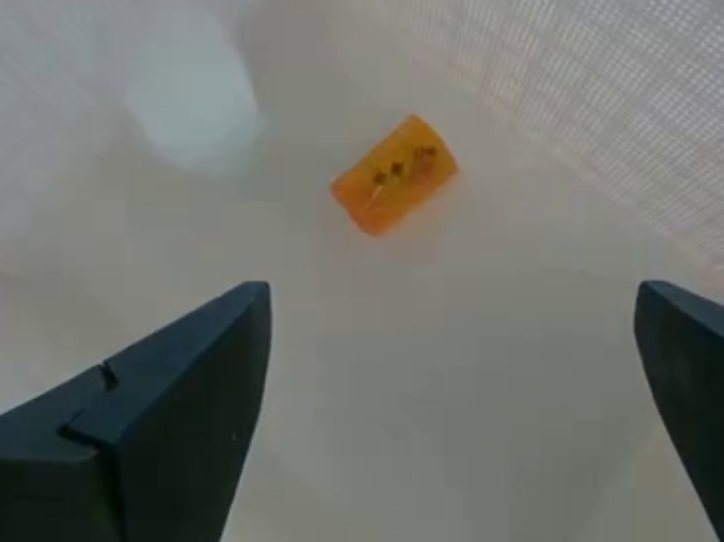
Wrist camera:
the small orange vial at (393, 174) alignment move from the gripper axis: left by 2 cm / down by 6 cm
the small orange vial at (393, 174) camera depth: 37 cm
